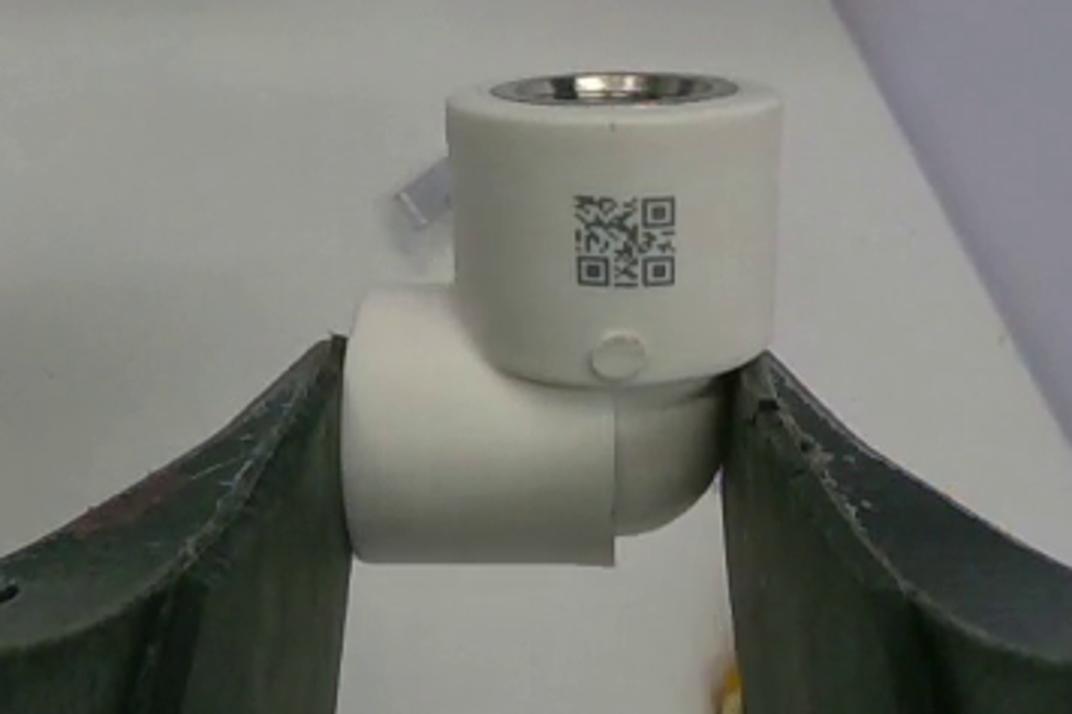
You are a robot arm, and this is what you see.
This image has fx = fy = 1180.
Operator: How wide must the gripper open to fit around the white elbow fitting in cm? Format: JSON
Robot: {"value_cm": 4.6}
